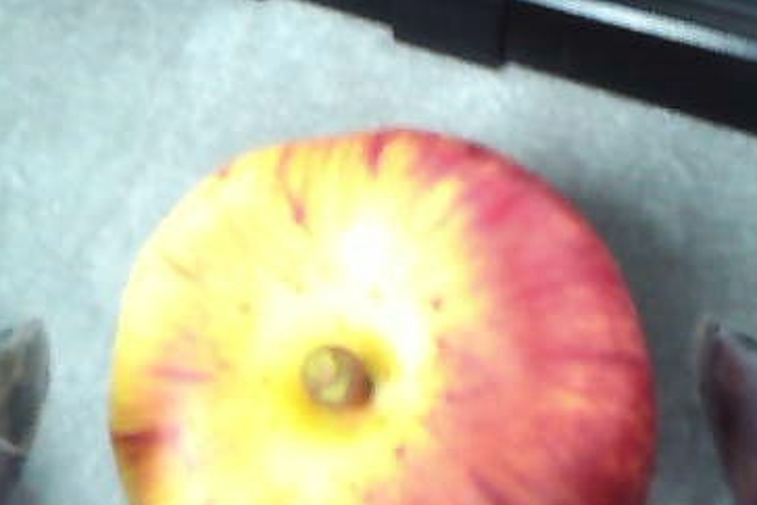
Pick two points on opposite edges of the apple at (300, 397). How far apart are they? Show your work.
True size ≈ 6.3 cm
Endpoints: (108, 402), (650, 390)
Size in the image = √((650 - 108)² + (402 - 390)²) = 542 px
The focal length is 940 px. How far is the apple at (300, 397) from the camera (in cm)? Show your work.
Depth = focal length · true size / size in the image = 940 · 6.3 / 542 = 10.9 cm
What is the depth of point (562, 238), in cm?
10.8
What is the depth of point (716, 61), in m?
0.167
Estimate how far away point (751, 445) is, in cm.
11.8
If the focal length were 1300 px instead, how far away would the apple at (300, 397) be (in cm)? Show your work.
Depth = focal length · true size / size in the image = 1300 · 6.3 / 542 = 15.1 cm
